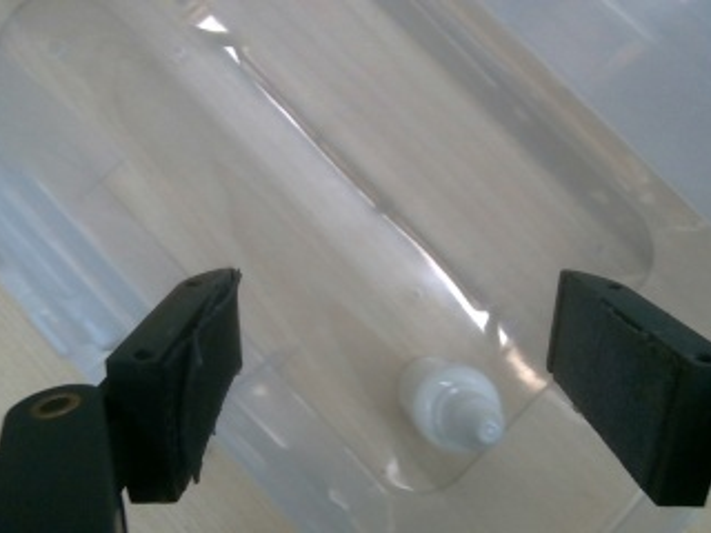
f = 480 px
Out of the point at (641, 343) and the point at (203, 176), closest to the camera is the point at (641, 343).
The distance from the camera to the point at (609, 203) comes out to 23.3 cm.
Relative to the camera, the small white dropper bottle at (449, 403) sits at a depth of 22.1 cm.
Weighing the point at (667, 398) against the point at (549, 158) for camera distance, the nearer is the point at (667, 398).
